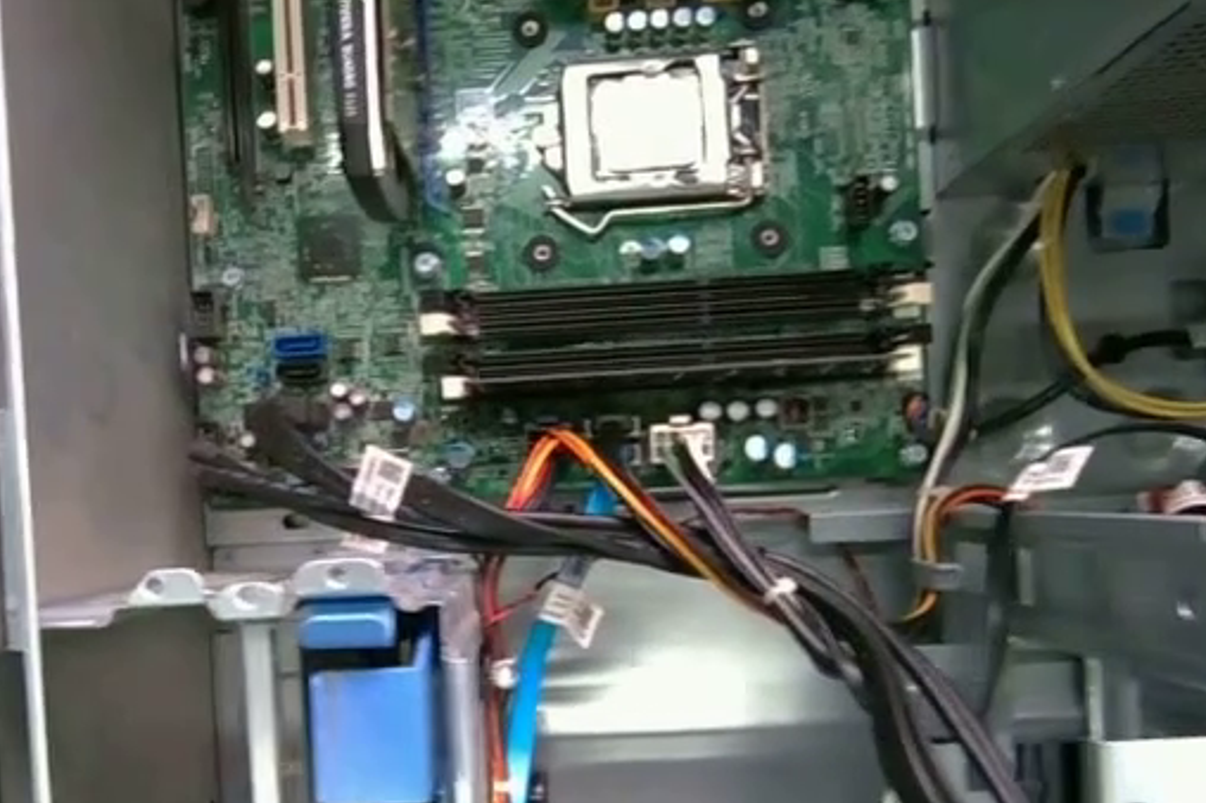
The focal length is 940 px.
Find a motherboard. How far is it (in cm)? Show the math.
Location: (518, 188)
Edges: (191, 222), (922, 222)
Size in pixels = 922 - 191 = 731 px
Physical size ≈ 24.2 cm
Distance from the camera = focal length · physical size / size in pixels = 940 · 24.2 / 731 = 31.1 cm
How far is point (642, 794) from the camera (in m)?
0.332
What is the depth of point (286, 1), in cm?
30.5
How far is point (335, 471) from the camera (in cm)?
25.4
